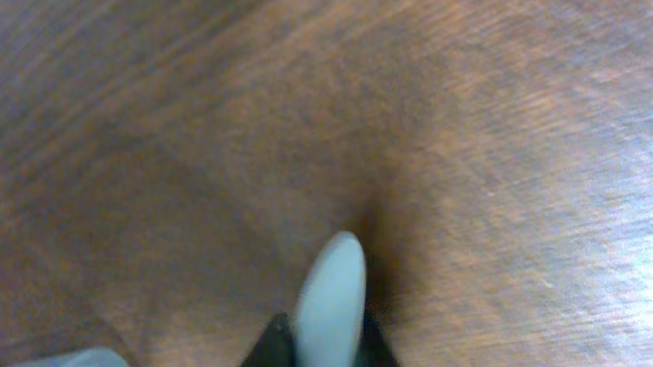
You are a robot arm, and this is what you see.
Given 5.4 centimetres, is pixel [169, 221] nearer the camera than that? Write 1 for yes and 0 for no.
0

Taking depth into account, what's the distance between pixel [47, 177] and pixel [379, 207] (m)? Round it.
0.11 metres or so.

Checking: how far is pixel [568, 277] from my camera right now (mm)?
80 millimetres or so.

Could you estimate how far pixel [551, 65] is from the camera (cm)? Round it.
The depth is 7 centimetres.

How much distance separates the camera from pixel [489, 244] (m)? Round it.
The camera is 0.08 metres from pixel [489, 244].

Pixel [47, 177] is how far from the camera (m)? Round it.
Close to 0.12 metres.

